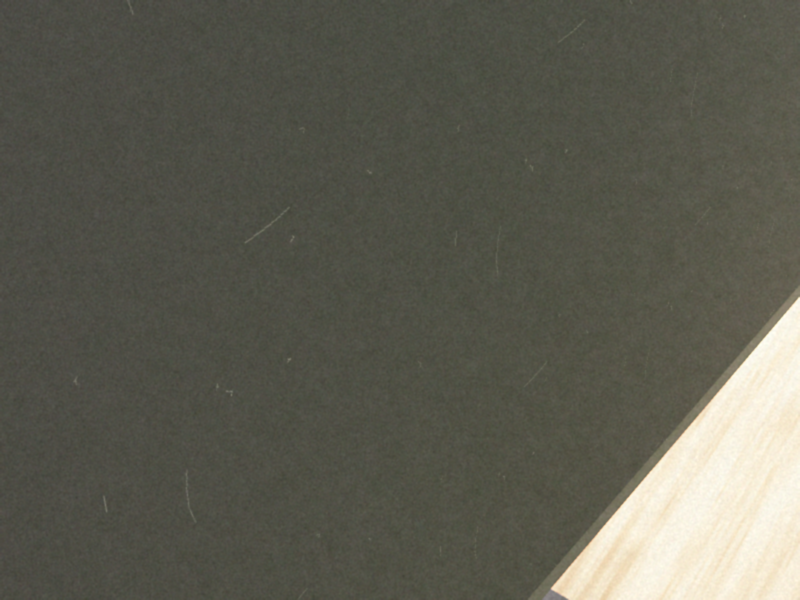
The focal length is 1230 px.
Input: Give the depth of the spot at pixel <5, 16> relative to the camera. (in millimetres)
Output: Estimated at 146 mm.
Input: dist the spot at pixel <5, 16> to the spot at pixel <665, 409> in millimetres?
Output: About 329 mm apart.
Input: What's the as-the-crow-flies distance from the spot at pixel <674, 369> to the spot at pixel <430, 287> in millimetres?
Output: Roughly 191 mm.
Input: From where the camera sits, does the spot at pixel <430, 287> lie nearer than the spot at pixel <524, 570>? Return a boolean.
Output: True
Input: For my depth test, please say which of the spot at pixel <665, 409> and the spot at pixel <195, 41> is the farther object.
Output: The spot at pixel <665, 409> is further.
